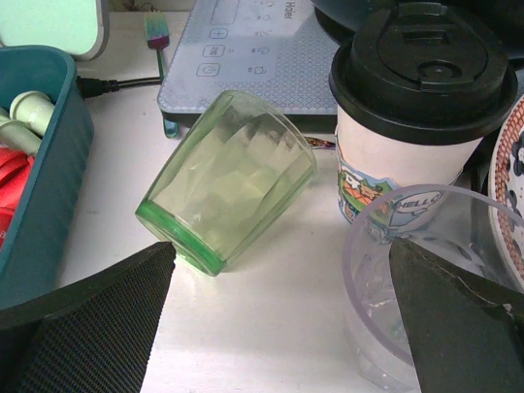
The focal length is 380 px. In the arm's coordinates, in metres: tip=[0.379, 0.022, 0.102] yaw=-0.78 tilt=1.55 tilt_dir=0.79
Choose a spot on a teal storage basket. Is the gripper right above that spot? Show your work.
Teal storage basket: at (3, 72)
Where the gripper would land: (280, 336)
Offset right in the image: about -0.215 m
Offset up in the image: about 0.187 m
Image right, in the arm's axes = (cos(yaw), sin(yaw)) = (cos(-0.78), sin(-0.78)) = (0.711, -0.703)
Image up, in the arm's axes = (-sin(yaw), cos(yaw)) = (0.703, 0.711)
Move = offset right * image right + offset up * image up = -0.215 * (0.711, -0.703) + 0.187 * (0.703, 0.711) = (-0.021, 0.284) m
Goal = tip + move = (0.379, 0.022) + (-0.021, 0.284) = (0.358, 0.306) m
Distance to move = sqrt((-0.021)^2 + 0.284^2) = 0.285 m
Lined up (within 0.02 m)? 0.285 >= 0.02, so no
